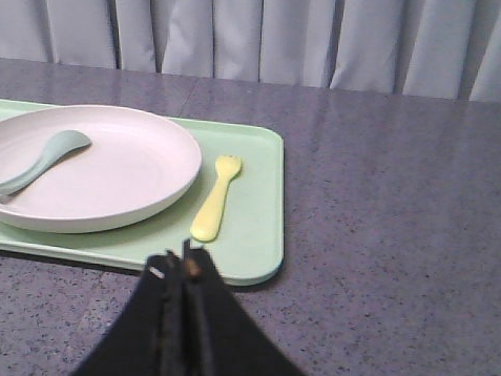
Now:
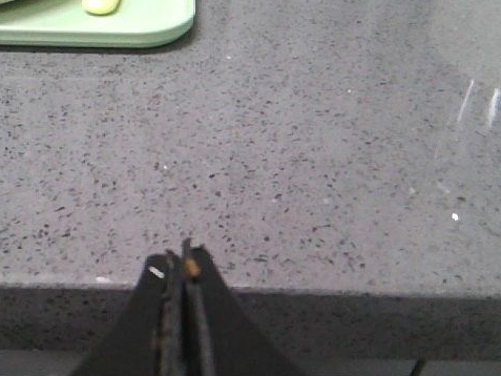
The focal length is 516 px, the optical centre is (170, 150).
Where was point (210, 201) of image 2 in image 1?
out of view
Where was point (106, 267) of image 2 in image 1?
out of view
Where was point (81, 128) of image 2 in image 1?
hidden
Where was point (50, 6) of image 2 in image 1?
[164, 226]
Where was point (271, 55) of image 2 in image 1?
[346, 307]
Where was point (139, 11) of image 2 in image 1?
[235, 238]
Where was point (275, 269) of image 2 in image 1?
out of view
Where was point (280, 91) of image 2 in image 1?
[352, 355]
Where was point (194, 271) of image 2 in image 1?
on the gripper
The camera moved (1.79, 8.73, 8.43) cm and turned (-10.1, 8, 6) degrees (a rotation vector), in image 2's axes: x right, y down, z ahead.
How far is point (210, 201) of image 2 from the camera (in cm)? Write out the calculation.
Same point in image 1: out of view, so can't triangulate
Depth ≈ 20.1 cm
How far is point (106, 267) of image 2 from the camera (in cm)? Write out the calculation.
Same point in image 1: out of view, so can't triangulate
Depth ≈ 17.4 cm
